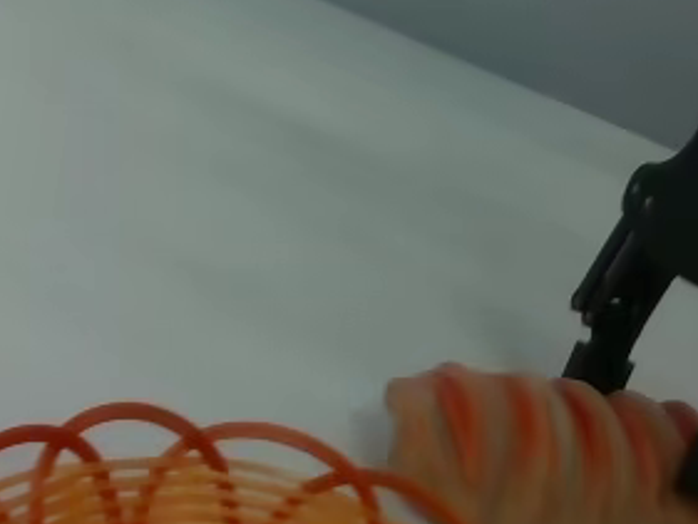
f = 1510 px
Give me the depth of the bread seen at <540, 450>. 399 millimeters.
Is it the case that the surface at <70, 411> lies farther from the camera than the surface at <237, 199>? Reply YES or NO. NO.
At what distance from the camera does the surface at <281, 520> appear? 339 millimeters.
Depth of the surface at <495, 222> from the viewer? 637 millimeters.
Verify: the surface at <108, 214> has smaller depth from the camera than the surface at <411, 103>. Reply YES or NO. YES.
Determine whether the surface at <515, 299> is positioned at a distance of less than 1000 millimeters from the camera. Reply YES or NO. YES.
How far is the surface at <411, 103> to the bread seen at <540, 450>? 365 millimeters.
